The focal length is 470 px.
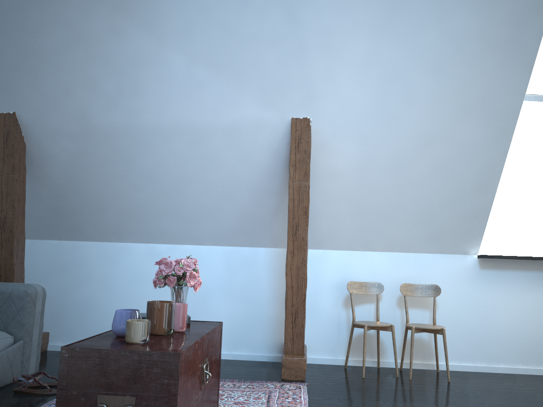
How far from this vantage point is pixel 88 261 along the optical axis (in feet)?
13.6

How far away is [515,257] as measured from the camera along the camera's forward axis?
3.84 m

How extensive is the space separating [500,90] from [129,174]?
2812mm

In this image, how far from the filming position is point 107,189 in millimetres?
3861

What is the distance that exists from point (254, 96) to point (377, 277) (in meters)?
1.85

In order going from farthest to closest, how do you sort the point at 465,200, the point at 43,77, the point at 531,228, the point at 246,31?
the point at 531,228 > the point at 465,200 > the point at 43,77 > the point at 246,31

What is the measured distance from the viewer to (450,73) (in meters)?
3.16

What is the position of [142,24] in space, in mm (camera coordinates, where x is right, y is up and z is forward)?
(-858, 1192, 3123)

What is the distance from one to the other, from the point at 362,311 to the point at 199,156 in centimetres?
187

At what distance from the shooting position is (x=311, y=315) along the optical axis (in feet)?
13.1

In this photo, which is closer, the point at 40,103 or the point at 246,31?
the point at 246,31

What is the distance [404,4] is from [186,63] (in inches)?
58.2

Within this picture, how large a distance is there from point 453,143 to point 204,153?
1859 mm

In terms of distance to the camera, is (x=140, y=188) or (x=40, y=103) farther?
(x=140, y=188)

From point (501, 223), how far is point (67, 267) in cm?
1830

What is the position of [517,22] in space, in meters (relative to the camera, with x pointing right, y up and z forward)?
(1.55, 1.14, 2.96)

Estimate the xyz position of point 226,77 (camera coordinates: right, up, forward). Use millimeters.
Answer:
(-313, 879, 3284)

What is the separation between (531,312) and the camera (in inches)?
153

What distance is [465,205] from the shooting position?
12.2 ft

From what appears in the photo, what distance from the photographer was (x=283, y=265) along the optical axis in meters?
4.06

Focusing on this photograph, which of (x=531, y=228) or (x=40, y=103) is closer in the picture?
(x=40, y=103)

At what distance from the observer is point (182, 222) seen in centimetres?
399

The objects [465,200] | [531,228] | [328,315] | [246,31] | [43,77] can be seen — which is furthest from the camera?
[531,228]
